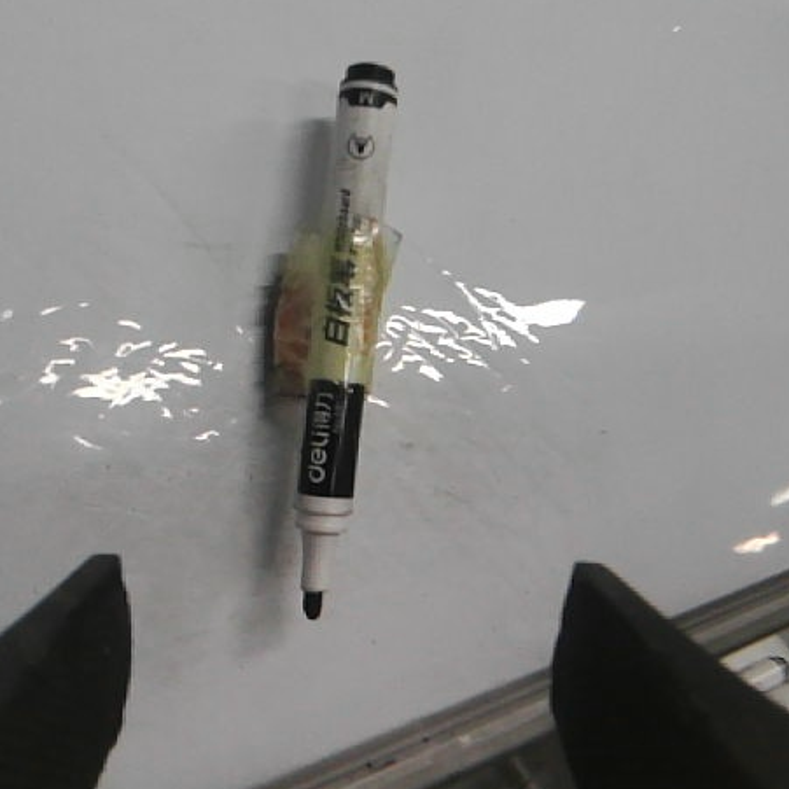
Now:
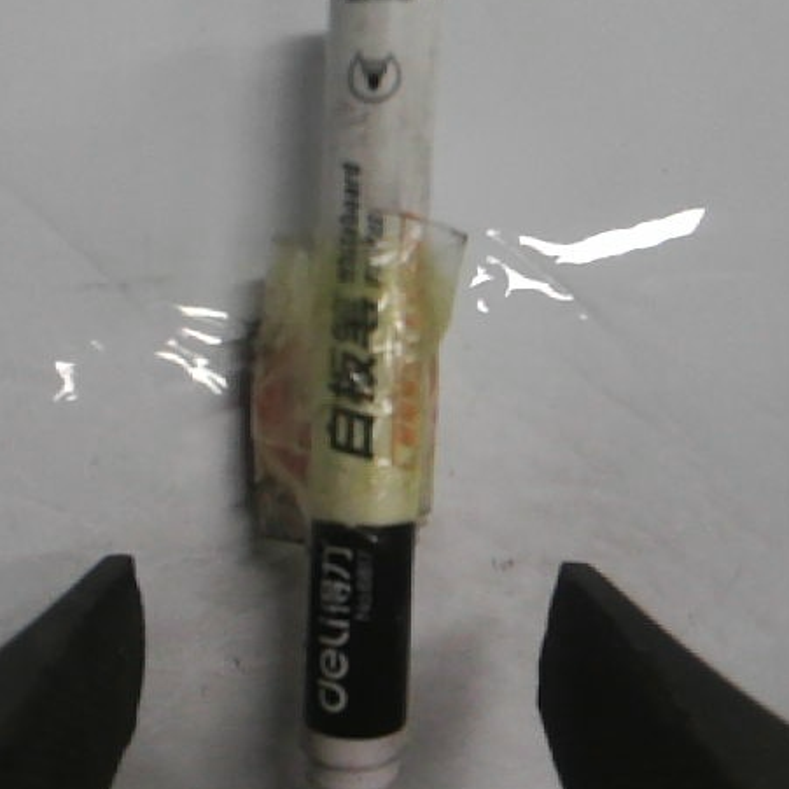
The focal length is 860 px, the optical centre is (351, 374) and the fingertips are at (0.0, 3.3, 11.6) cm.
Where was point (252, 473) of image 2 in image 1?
[271, 360]
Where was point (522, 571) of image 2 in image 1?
[416, 451]
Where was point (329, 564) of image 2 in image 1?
[319, 402]
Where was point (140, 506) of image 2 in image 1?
[204, 377]
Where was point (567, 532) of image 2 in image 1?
[444, 432]
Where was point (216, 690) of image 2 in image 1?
[237, 492]
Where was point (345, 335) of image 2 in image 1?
[336, 278]
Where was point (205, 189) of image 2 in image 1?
[257, 198]
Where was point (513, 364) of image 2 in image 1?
[418, 329]
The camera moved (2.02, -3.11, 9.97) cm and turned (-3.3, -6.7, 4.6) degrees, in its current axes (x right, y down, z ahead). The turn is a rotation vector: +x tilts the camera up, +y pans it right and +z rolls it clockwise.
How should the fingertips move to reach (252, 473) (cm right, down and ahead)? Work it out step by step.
Same point in image 1: (271, 360)
Lens distortion: small
Without the rotation = (271, 360) rotated by (3.3, 6.7, -4.6) degrees = (369, 313)
Shift in y = 313 − 473 = -160 px
Pixels from centre = 313 − 374 = -61 px
Depth = (focal length × move down − pixels from centre × move ahead) ÷ shift = (860 × (-3.11) − (-61) × 9.97) ÷ (-160) = (-2674.6 − (-608.17)) ÷ (-160) = -2066.43 ÷ (-160) = 12.9 cm
Right of the camera = (x − centre x) × depth ÷ focal length = (252 − 351) × 12.9 ÷ 860 = -1.5 cm
Down from the camera = (y − centre y) × depth ÷ focal length = (473 − 374) × 12.9 ÷ 860 = 1.5 cm
From the fingertips = (right, down, depth) − fingertips = (-1.5, 1.5, 12.9) − (0.0, 3.3, 11.6) = (-1.5, -1.8, 1.3) cm
Between the fingers? no
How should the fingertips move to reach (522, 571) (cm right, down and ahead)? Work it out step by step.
Same point in image 1: (416, 451)
Lens distortion: small
Without the rotation = (416, 451) rotated by (3.3, 6.7, -4.6) degrees = (522, 393)
Shift in y = 393 − 571 = -178 px
Pixels from centre = 393 − 374 = 19 px
Depth = (focal length × move down − pixels from centre × move ahead) ÷ shift = (860 × (-3.11) − 19 × 9.97) ÷ (-178) = (-2674.6 − 189.43) ÷ (-178) = -2864.03 ÷ (-178) = 16.1 cm
Right of the camera = (x − centre x) × depth ÷ focal length = (522 − 351) × 16.1 ÷ 860 = 3.2 cm
Down from the camera = (y − centre y) × depth ÷ focal length = (571 − 374) × 16.1 ÷ 860 = 3.7 cm
From the fingertips = (right, down, depth) − fingertips = (3.2, 3.7, 16.1) − (0.0, 3.3, 11.6) = (3.2, 0.4, 4.5) cm
Between the fingers? no
